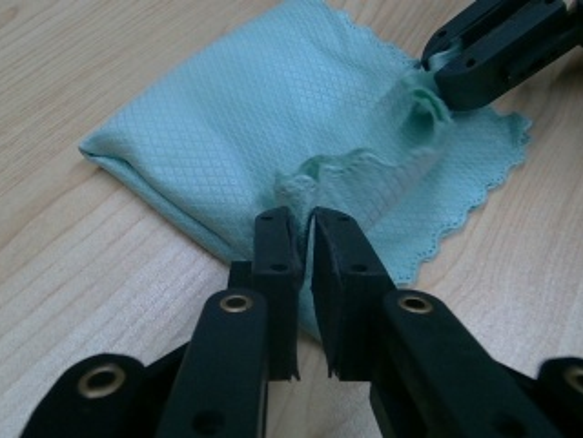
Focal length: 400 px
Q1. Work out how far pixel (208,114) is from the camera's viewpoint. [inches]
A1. around 5.8 inches

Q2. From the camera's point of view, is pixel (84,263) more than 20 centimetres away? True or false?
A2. false

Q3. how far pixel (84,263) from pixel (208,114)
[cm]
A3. around 6.9 centimetres

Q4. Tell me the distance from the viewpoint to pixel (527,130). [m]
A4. around 0.167 metres

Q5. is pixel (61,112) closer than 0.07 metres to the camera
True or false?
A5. false

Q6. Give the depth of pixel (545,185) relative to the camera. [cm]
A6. around 15.3 centimetres

